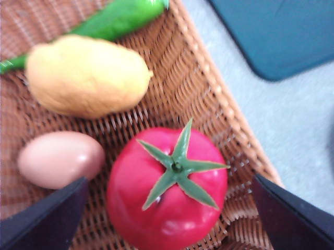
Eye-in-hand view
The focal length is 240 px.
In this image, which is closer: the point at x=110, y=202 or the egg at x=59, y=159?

It looks like the point at x=110, y=202 is nearer.

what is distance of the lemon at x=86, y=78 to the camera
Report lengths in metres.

Maybe 0.174 m.

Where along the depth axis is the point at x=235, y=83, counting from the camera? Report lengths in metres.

0.256 m, roughly.

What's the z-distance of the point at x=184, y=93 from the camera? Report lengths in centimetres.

It's 21.1 cm away.

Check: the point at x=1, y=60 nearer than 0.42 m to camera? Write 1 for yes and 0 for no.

1

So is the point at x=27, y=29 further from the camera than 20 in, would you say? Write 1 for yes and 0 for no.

0

